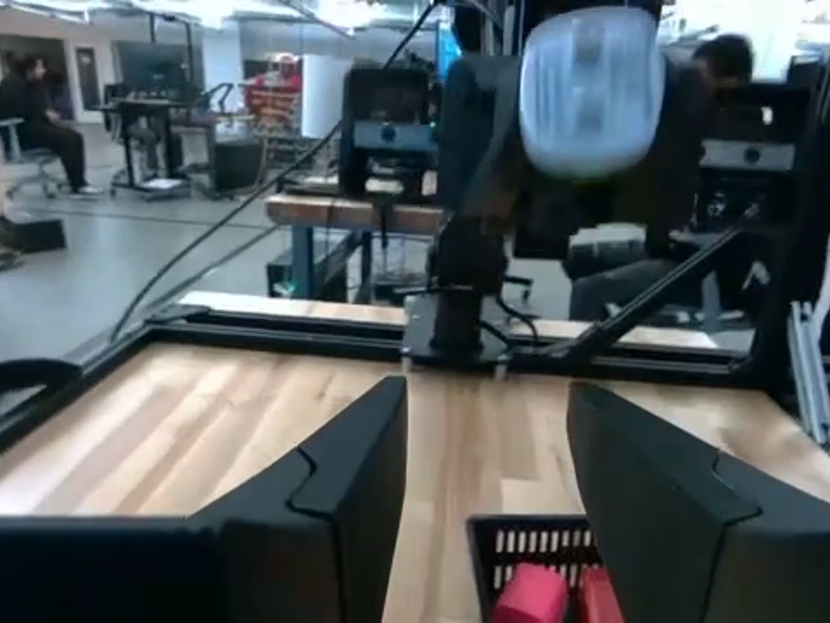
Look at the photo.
> Could you work out how far sideways the hand has to go to line up with the red plug block at pixel (535, 594)?
Approximately 4.5 centimetres right.
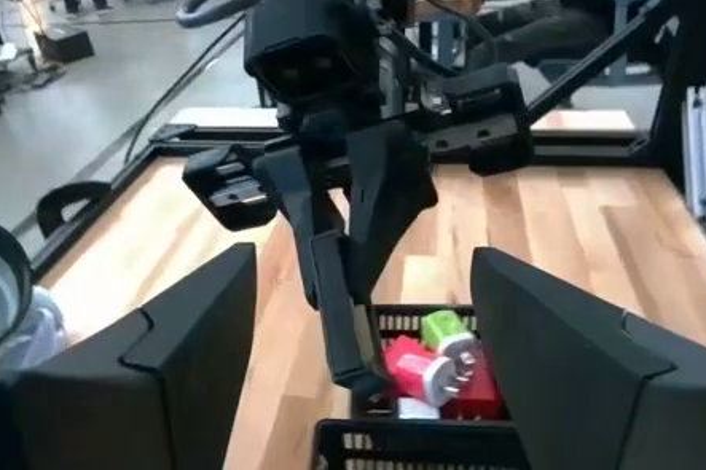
> Could you work out how far sideways the hand has to go to line up with the red charger block at pixel (477, 405)?
Approximately 11.0 centimetres right.
